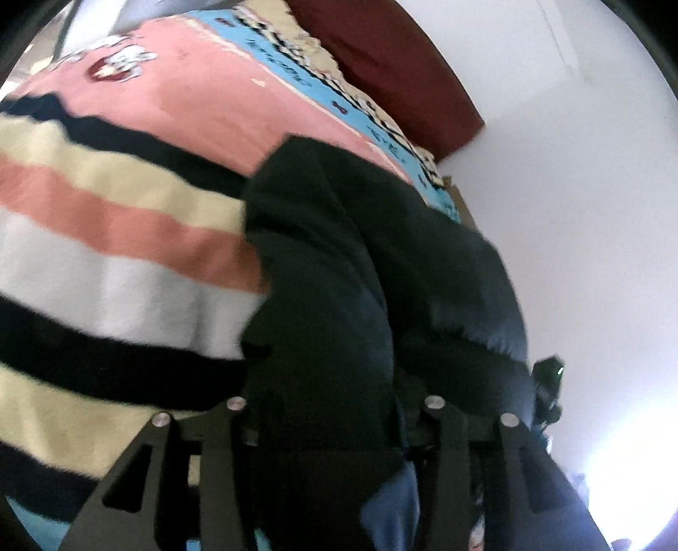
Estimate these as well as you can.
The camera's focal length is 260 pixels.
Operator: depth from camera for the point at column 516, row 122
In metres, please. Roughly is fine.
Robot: Estimated at 1.15 m.
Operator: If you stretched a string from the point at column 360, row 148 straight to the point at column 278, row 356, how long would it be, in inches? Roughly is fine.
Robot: Looks like 27 in.
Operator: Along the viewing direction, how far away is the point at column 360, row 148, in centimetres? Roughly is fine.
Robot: It's about 64 cm away.
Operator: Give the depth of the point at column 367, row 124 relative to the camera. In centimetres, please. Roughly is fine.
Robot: Depth: 85 cm.
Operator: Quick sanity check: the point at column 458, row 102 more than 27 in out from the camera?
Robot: yes
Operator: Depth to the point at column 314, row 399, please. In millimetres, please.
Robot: 87 mm, roughly.
